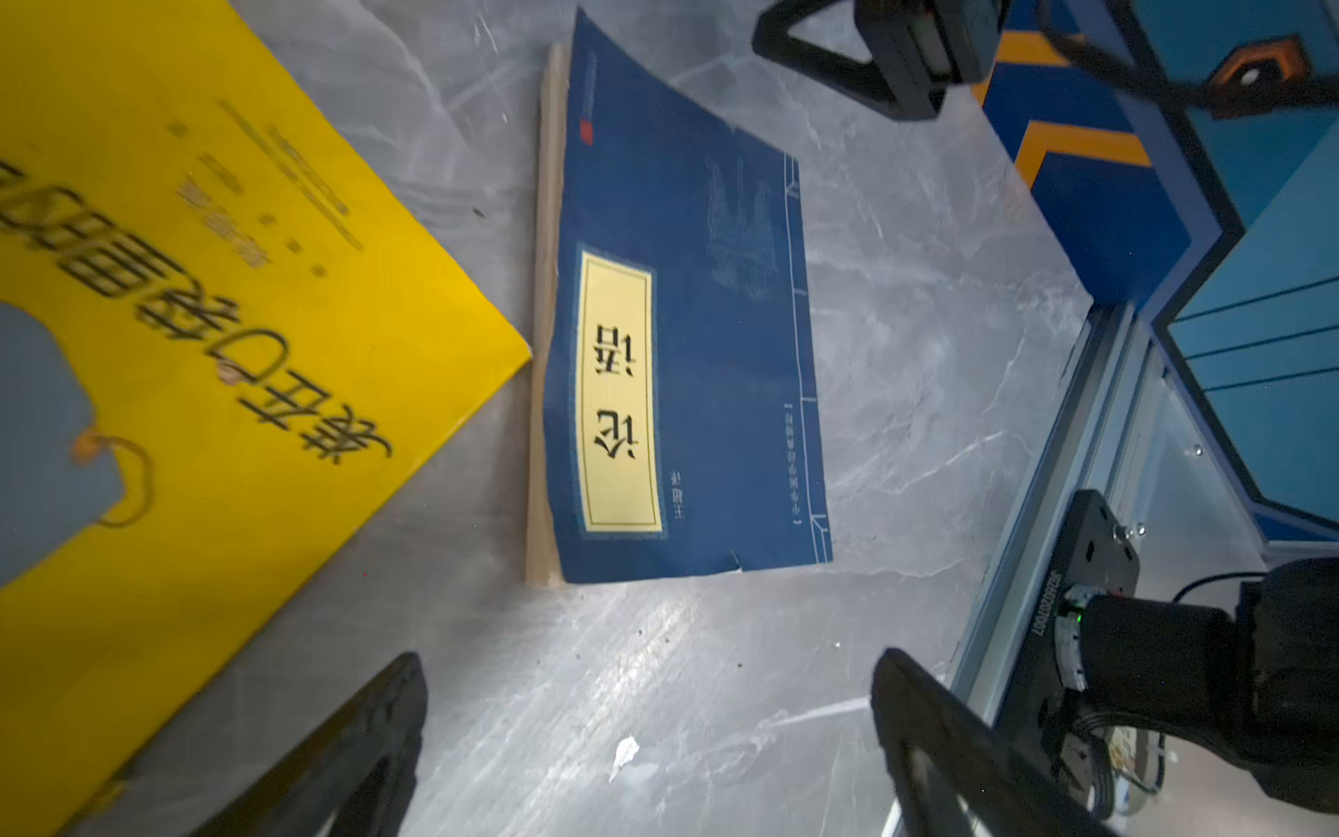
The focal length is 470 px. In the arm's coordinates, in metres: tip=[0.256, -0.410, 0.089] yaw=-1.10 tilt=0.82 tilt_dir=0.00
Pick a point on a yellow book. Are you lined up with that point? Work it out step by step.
Yellow book: at (182, 326)
Going straight down, the gripper lands at: (553, 623)
Error right in the picture ≈ -0.101 m
Error up in the picture ≈ 0.074 m
Picture right, in the arm's axes = (cos(yaw), sin(yaw)) = (cos(-1.10), sin(-1.10)) = (0.454, -0.891)
Picture up, in the arm's axes = (-sin(yaw), cos(yaw)) = (0.891, 0.454)
Move = error right × picture right + error up × picture up = -0.101 × (0.454, -0.891) + 0.074 × (0.891, 0.454) = (0.020, 0.124) m
New position = tip + move = (0.256, -0.410) + (0.020, 0.124) = (0.276, -0.286) m
Length of the move = √(0.020² + 0.124²) = 0.126 m
Lined up (within 0.02 m)? 0.126 ≥ 0.02, so no
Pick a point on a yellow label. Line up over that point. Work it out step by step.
Yellow label: at (618, 405)
Going straight down, the gripper lands at: (553, 623)
Error right in the picture ≈ 0.017 m
Error up in the picture ≈ 0.069 m
Picture right, in the arm's axes = (cos(yaw), sin(yaw)) = (cos(-1.10), sin(-1.10)) = (0.454, -0.891)
Picture up, in the arm's axes = (-sin(yaw), cos(yaw)) = (0.891, 0.454)
Move = error right × picture right + error up × picture up = 0.017 × (0.454, -0.891) + 0.069 × (0.891, 0.454) = (0.069, 0.016) m
New position = tip + move = (0.256, -0.410) + (0.069, 0.016) = (0.325, -0.394) m
Length of the move = √(0.069² + 0.016²) = 0.071 m
Lined up before the move (within 0.02 m)? 0.071 ≥ 0.02, so no
